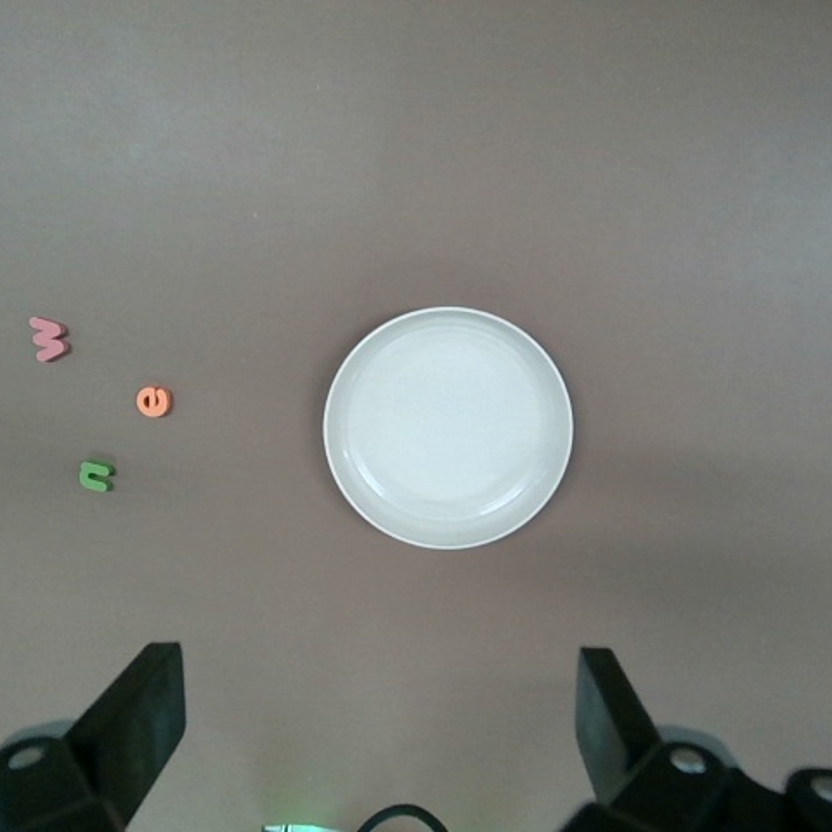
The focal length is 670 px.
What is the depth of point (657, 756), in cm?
10.6
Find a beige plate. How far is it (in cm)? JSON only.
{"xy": [448, 429], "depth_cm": 55.5}
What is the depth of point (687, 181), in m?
0.512
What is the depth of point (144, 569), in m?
0.592
